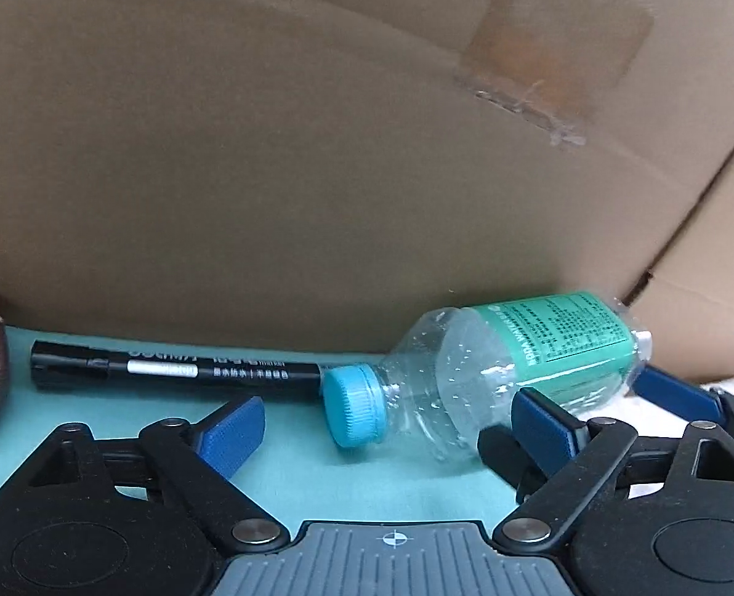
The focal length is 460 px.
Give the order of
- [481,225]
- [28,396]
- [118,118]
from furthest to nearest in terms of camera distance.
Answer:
[481,225] → [28,396] → [118,118]

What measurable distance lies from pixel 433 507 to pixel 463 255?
10.4 centimetres

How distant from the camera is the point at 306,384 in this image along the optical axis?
0.18 metres

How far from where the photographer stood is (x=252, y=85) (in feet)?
0.37

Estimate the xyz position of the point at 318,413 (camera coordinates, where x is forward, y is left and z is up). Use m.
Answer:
(0.187, 0.020, -0.048)

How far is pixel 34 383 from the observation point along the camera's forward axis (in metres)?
0.14

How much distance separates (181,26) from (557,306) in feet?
0.61

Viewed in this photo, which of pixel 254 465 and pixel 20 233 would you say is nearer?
pixel 20 233

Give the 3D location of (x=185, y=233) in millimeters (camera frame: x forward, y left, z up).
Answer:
(143, 60, 21)

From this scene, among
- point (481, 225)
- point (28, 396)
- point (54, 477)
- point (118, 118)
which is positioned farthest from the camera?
point (481, 225)

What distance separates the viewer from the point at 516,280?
0.21 metres

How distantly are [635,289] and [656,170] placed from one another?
92mm

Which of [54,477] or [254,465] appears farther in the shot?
[254,465]

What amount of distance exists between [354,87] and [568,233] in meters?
0.12

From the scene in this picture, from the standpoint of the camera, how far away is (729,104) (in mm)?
159

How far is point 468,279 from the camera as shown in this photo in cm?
19.9

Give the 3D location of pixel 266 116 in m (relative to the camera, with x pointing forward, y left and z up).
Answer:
(0.122, 0.029, 0.051)

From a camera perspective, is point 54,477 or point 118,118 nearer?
point 54,477

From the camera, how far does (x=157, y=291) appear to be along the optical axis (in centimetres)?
15.7

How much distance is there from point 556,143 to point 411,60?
0.07 metres

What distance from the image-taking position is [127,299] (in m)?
0.15

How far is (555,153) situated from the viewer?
0.16 meters

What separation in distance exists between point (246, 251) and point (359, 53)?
0.251 feet
